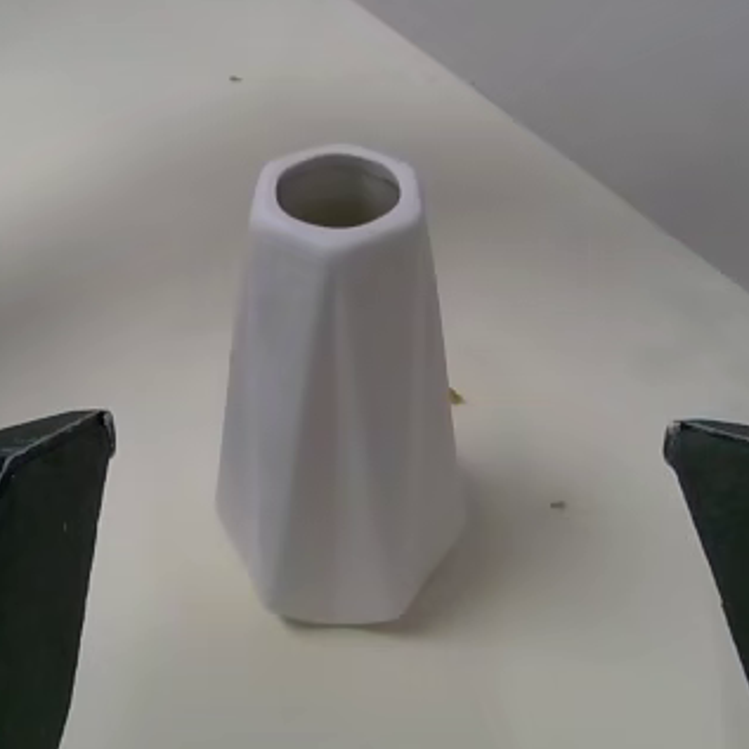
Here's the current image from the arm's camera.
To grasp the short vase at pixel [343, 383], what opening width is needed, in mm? approximately 61 millimeters
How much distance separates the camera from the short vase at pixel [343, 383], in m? approximately 0.234 meters
